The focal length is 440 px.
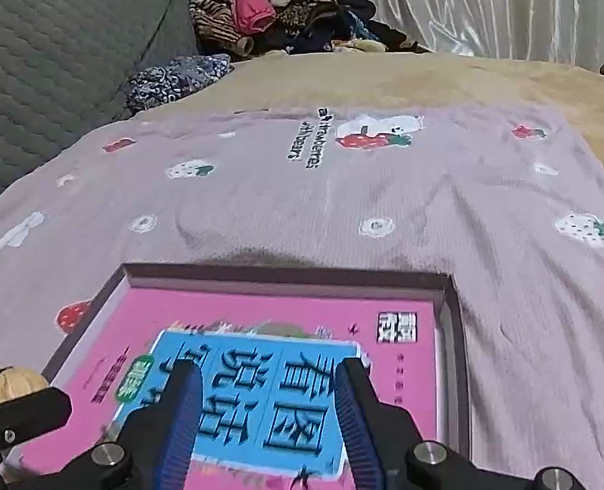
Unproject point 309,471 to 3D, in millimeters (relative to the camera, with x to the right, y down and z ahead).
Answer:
(6, 138, 241)

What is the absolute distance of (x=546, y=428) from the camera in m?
0.237

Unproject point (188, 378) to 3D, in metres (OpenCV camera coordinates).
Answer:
(-0.029, 0.035, 0.106)

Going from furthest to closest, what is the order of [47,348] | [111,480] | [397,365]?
1. [47,348]
2. [397,365]
3. [111,480]

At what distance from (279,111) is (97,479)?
32.18 inches

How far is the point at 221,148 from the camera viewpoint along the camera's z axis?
678mm

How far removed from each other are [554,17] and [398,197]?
2358 millimetres

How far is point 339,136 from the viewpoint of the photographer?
680 millimetres

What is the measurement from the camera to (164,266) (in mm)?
393

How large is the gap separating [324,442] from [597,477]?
18.4 centimetres

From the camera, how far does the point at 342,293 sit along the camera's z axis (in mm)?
366

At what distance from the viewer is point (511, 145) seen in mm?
595

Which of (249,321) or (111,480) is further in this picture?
(249,321)

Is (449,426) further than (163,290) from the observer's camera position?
No

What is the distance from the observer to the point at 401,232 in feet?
1.406

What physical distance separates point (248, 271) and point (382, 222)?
0.155 m

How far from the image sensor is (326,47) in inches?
63.12

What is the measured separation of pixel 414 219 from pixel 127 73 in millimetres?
1038

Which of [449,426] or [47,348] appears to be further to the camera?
[47,348]

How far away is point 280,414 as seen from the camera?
27.8cm

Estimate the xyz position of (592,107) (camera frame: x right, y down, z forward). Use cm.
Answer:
(67.7, -32.0, 80.8)

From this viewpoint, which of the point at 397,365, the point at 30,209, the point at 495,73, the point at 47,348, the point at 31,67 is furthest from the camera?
the point at 495,73

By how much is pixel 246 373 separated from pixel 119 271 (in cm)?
17.1
